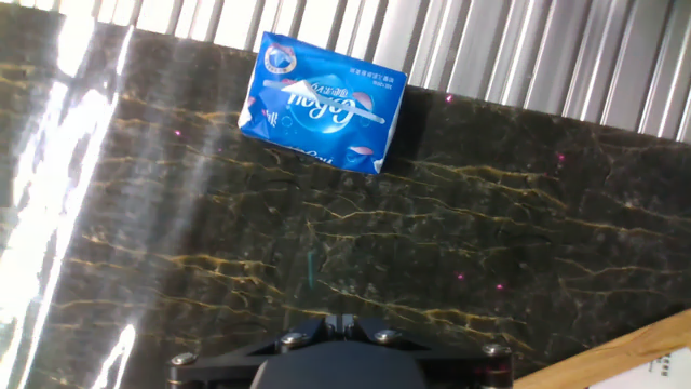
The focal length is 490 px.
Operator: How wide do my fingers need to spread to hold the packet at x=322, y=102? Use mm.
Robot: 96
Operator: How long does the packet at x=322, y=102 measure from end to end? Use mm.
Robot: 138
